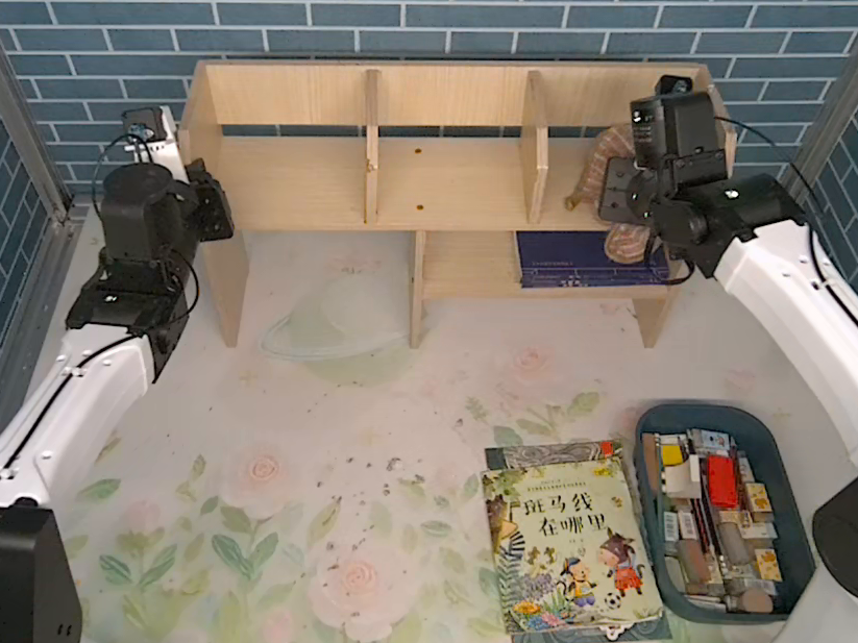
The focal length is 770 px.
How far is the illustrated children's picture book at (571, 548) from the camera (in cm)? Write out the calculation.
Actual size ≈ 17.8 cm
Edges: (494, 561), (648, 536)
Size in the image = √((648 - 494)² + (561 - 536)²) = 156 px
Depth = focal length · actual size / size in the image = 770 · 17.8 / 156 = 87.9 cm
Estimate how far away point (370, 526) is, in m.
0.897
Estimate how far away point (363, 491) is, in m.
0.925
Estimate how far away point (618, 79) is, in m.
0.873
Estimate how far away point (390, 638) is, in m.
0.817
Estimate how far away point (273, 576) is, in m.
0.860
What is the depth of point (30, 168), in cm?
118.3
